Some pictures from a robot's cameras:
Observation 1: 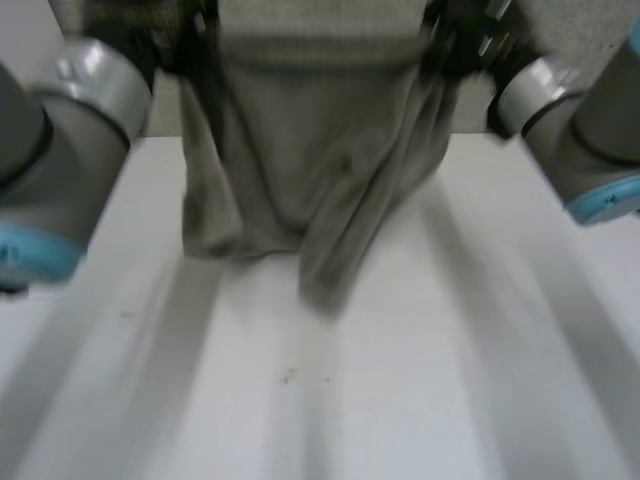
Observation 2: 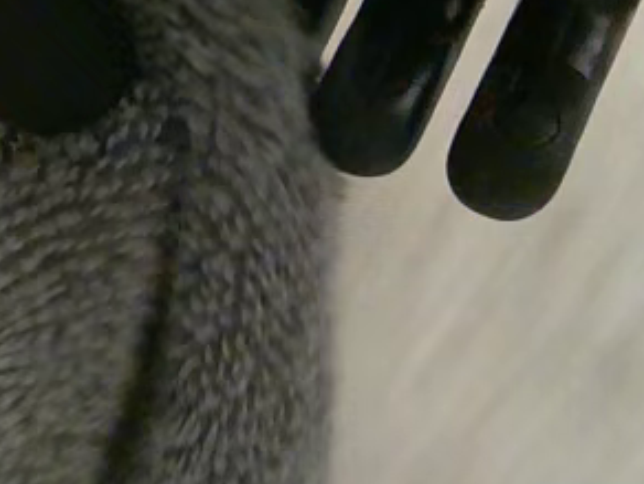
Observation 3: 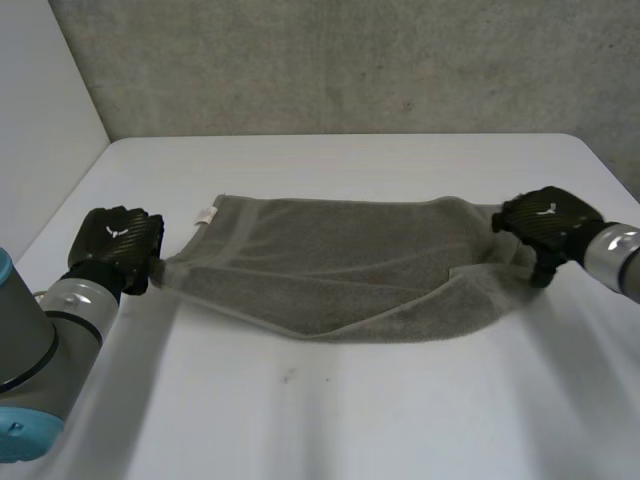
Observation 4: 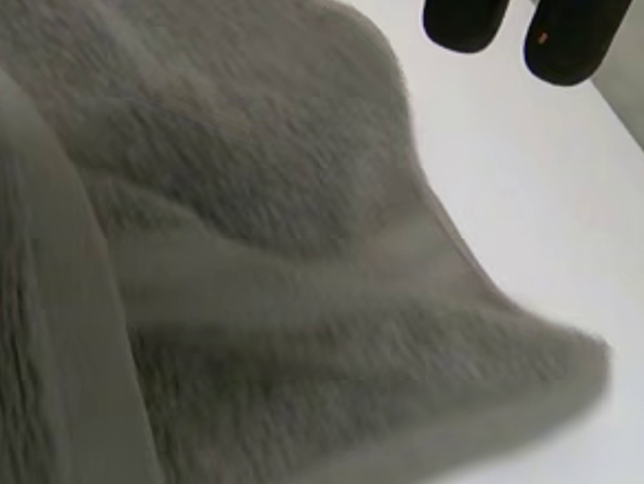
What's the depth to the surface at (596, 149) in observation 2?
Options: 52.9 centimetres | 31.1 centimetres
52.9 centimetres
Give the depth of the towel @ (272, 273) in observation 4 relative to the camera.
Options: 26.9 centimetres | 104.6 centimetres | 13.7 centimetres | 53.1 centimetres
26.9 centimetres
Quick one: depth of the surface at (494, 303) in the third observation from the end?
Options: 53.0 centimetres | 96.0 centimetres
53.0 centimetres
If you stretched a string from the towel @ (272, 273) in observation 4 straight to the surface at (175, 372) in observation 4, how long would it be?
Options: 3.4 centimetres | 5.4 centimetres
5.4 centimetres
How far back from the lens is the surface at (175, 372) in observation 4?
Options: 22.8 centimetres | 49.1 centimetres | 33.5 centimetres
22.8 centimetres
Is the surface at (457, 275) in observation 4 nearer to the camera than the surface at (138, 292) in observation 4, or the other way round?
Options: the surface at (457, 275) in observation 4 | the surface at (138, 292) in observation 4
the surface at (138, 292) in observation 4
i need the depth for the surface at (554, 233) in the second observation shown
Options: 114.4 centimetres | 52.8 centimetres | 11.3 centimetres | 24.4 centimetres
52.8 centimetres
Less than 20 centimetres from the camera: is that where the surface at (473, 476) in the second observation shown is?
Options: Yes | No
No
